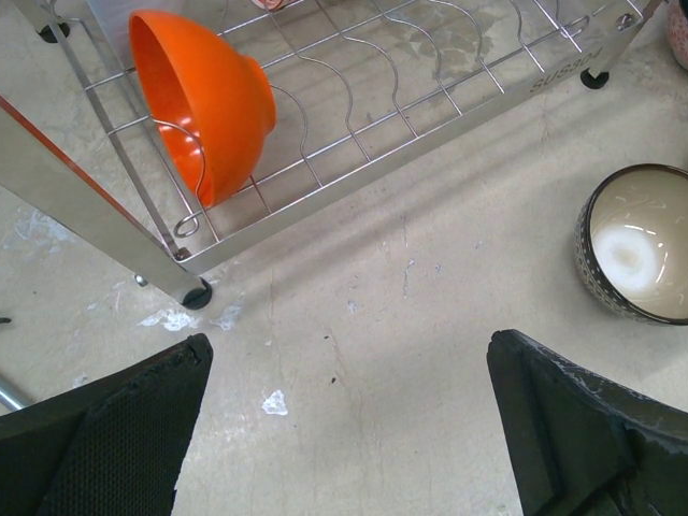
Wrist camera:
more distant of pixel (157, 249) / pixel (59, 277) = pixel (59, 277)
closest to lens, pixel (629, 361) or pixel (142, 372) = pixel (142, 372)
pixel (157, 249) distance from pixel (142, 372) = 14.8 centimetres
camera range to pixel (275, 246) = 35.0 centimetres
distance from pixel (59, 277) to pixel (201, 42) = 20.2 centimetres
